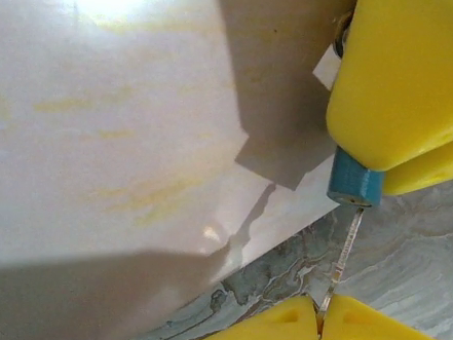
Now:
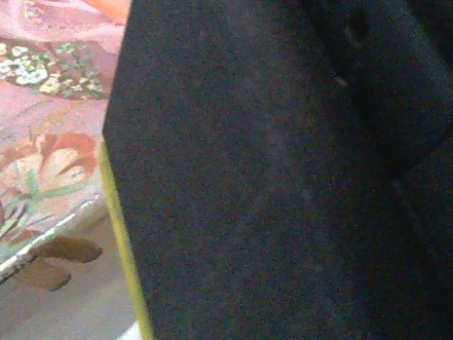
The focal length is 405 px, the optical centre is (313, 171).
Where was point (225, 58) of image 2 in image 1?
out of view
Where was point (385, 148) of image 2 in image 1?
out of view
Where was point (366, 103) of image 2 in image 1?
out of view
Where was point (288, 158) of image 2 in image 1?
out of view
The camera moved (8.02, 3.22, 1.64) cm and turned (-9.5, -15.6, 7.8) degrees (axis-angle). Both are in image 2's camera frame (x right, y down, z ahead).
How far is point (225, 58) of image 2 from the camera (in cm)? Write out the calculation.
In image 1: out of view, so can't triangulate
Depth ≈ 3.5 cm
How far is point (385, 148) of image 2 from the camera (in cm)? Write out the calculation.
In image 1: out of view, so can't triangulate
Depth ≈ 3.4 cm
